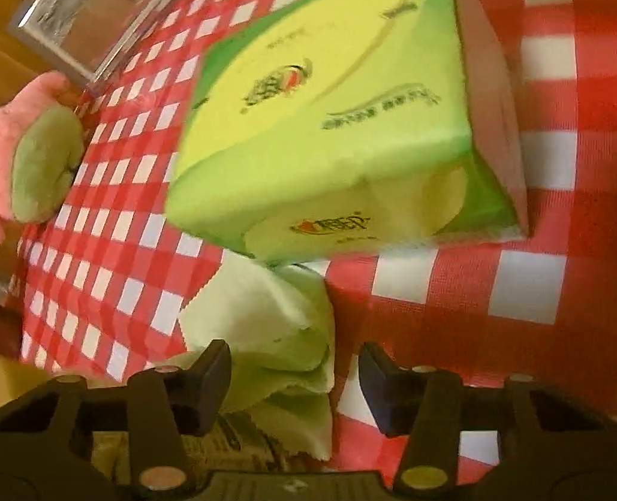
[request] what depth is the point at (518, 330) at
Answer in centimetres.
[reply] 15.6 centimetres, roughly.
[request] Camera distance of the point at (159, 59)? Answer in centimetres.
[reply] 45.1 centimetres.
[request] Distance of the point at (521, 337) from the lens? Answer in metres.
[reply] It's roughly 0.154 metres from the lens.
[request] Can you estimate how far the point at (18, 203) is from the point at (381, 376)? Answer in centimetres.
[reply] Around 50.8 centimetres, point to point.
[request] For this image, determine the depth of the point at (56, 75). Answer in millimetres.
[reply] Approximately 499 millimetres.
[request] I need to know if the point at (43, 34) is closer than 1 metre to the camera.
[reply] yes
